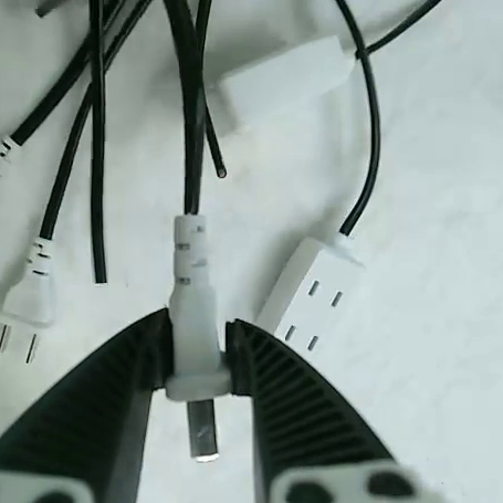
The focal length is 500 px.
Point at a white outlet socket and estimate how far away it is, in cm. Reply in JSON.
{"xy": [311, 300], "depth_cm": 20.8}
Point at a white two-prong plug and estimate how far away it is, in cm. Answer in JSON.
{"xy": [190, 290], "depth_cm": 12.9}
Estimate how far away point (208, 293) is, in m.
0.130
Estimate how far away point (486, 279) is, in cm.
24.0
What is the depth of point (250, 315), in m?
0.225
